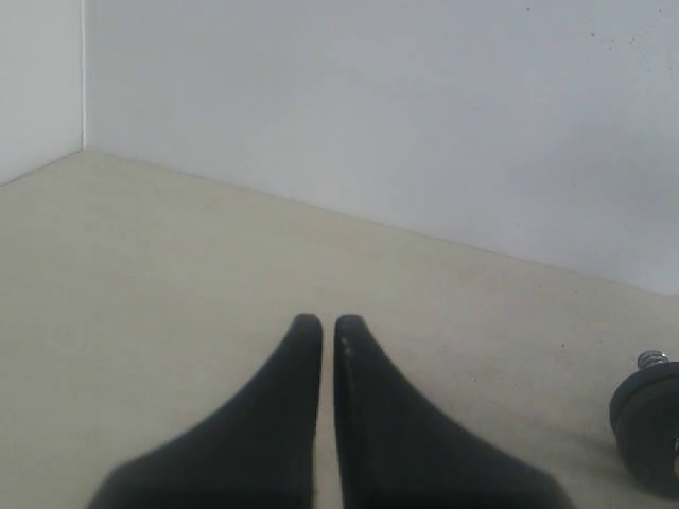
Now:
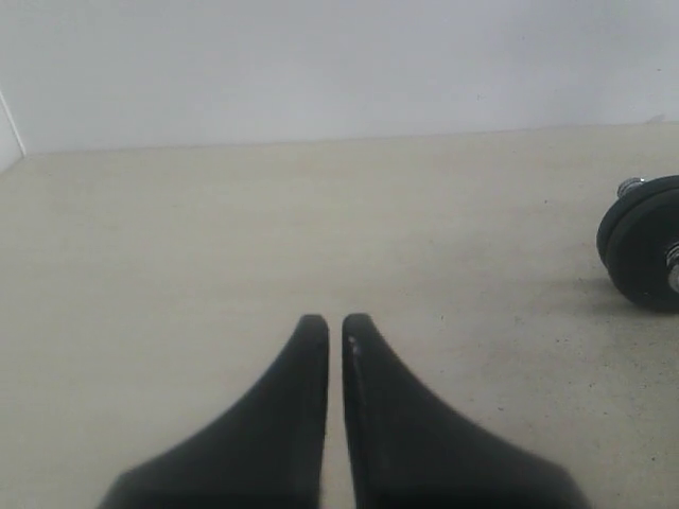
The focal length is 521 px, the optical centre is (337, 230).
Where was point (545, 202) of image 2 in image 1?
[563, 346]
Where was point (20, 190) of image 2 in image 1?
[72, 181]
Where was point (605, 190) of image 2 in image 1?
[625, 354]
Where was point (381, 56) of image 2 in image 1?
[441, 162]
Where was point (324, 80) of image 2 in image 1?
[382, 166]
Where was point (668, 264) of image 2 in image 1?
[676, 449]
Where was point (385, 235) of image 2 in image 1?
[404, 331]
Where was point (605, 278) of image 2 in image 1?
[610, 442]
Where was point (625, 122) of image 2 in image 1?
[651, 291]
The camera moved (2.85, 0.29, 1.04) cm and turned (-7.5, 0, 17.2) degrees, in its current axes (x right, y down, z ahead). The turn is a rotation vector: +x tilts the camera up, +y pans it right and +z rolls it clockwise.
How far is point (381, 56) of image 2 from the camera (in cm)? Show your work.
Same point in image 1: (441, 162)
Lens distortion: small
Without the rotation = (441, 162) rotated by (7.5, 0, -17.2) degrees = (408, 63)
Shift in x = 408 − 381 = 27 px
Pixels from centre = 408 − 337 = 71 px
Depth = (focal length × move right − pixels from centre × move ahead) ÷ shift = (521 × 2.85 − 71 × 1.04) ÷ 27 = (1484.85 − 73.84) ÷ 27 = 1411.01 ÷ 27 = 52.3 cm
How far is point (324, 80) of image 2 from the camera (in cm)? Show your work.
Same point in image 1: (382, 166)
Lens distortion: small
Without the rotation = (382, 166) rotated by (7.5, 0, -17.2) degrees = (351, 85)
Shift in x = 351 − 324 = 27 px
Pixels from centre = 351 − 337 = 14 px
Depth = (focal length × move right − pixels from centre × move ahead) ÷ shift = (521 × 2.85 − 14 × 1.04) ÷ 27 = (1484.85 − 14.56) ÷ 27 = 1470.29 ÷ 27 = 54.5 cm
